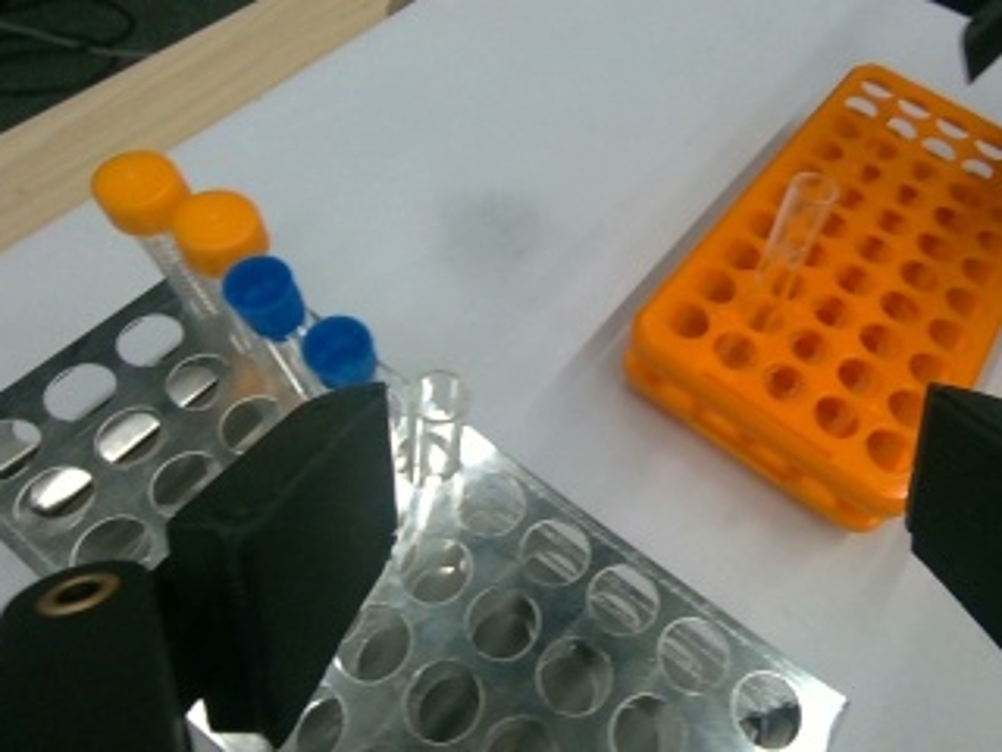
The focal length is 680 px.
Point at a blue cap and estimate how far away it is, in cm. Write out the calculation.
Location: (339, 361)
Opposite edges: (303, 358), (371, 344)
Span in the image = √((371 − 303)² + (358 − 344)²) = 69 px
Actual span ≈ 1.6 cm
Distance = focal length × actual span ÷ span in the image = 680 × 1.6 ÷ 69 = 15.8 cm
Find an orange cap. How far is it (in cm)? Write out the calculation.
Location: (220, 230)
Opposite edges: (183, 249), (256, 207)
Span in the image = √((256 − 183)² + (249 − 207)²) = 84 px
Actual span ≈ 2.0 cm
Distance = focal length × actual span ÷ span in the image = 680 × 2.0 ÷ 84 = 16.2 cm
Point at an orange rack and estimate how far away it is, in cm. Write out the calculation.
Location: (796, 383)
Opposite edges: (725, 217), (985, 362)
Span in the image = √((985 − 725)² + (362 − 217)²) = 298 px
Actual span ≈ 12.3 cm
Distance = focal length × actual span ÷ span in the image = 680 × 12.3 ÷ 298 = 28.1 cm
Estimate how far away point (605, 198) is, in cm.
36.5
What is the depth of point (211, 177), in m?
0.341
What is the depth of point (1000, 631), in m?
0.081
